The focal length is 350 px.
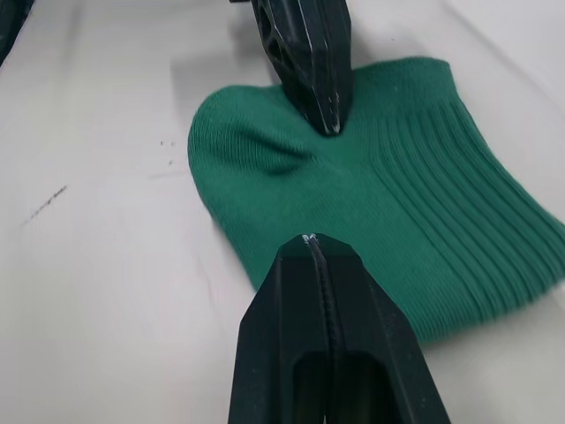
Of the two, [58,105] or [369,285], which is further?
[58,105]

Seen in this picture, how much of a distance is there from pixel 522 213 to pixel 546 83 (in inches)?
4.12

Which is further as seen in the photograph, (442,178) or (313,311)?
(442,178)

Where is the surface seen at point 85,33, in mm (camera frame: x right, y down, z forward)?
(-106, -97, 184)

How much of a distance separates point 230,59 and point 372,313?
0.147 m

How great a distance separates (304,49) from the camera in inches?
5.19

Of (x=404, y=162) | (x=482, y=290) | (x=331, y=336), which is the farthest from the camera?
(x=404, y=162)

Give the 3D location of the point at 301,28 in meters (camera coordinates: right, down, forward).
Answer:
(0.008, -0.070, 0.132)

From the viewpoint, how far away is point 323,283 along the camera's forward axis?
71mm

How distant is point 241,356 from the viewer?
0.198ft

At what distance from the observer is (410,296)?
94 millimetres

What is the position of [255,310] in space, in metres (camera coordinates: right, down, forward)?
(-0.005, 0.019, 0.068)

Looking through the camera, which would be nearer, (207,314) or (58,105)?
(207,314)

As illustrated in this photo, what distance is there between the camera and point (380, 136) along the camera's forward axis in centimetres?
12.8

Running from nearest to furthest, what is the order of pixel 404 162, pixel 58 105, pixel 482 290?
1. pixel 482 290
2. pixel 404 162
3. pixel 58 105

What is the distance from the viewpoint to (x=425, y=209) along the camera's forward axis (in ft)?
0.359

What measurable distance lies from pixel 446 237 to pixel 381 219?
0.065ft

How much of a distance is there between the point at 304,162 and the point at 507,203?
6.6cm

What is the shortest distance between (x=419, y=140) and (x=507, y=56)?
0.103m

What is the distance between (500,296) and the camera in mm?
92

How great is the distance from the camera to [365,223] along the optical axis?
0.365 feet

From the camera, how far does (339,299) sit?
67 millimetres
